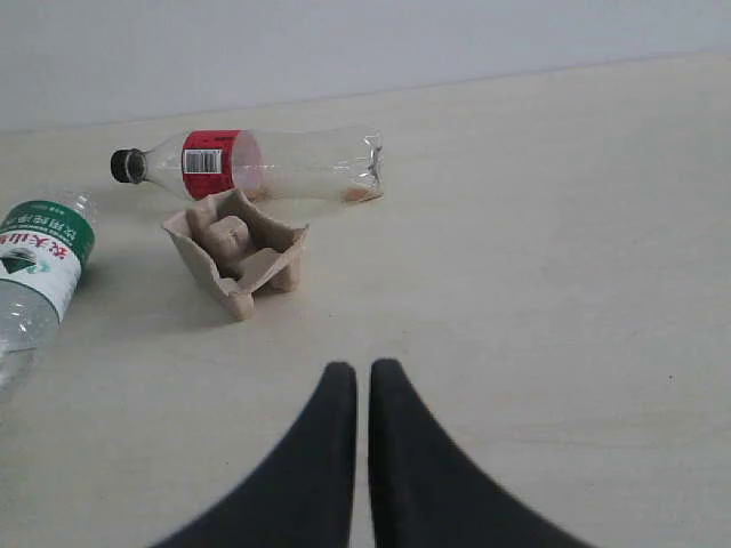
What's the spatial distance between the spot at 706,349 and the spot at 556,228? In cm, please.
roughly 13.3 centimetres
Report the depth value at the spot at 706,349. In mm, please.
Maybe 321 millimetres.
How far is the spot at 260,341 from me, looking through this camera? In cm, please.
About 36.6 centimetres from the camera.
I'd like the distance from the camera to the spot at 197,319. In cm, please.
That's 39.0 centimetres.
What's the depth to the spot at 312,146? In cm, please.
It's roughly 49.9 centimetres from the lens.
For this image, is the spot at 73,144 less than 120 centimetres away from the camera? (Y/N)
Y
